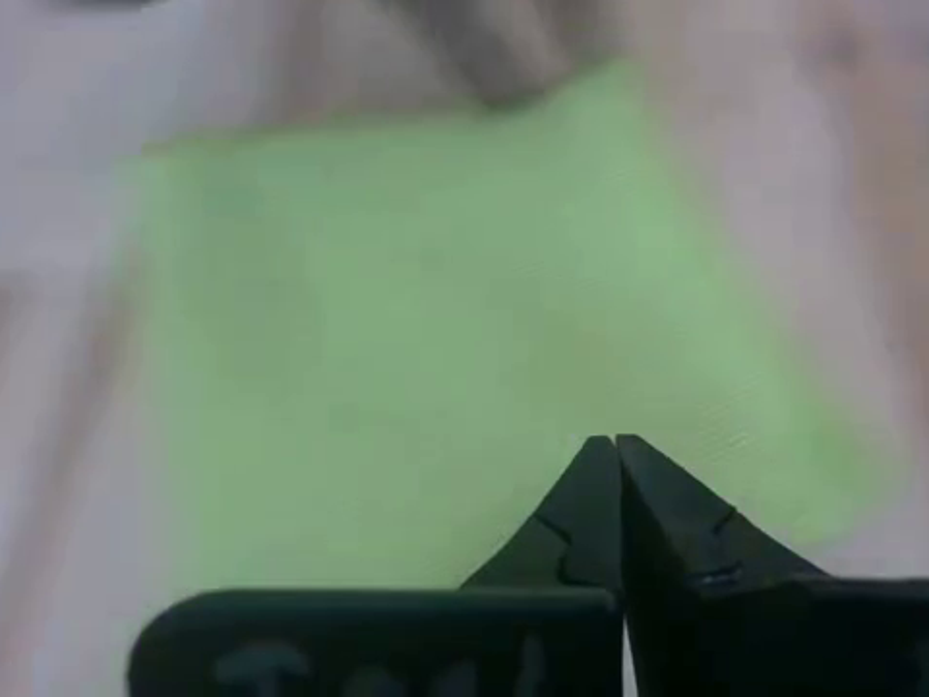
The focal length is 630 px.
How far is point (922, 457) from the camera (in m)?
0.173
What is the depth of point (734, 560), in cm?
6.4
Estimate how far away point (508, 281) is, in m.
0.186
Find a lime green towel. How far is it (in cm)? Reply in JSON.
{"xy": [448, 293], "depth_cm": 18.2}
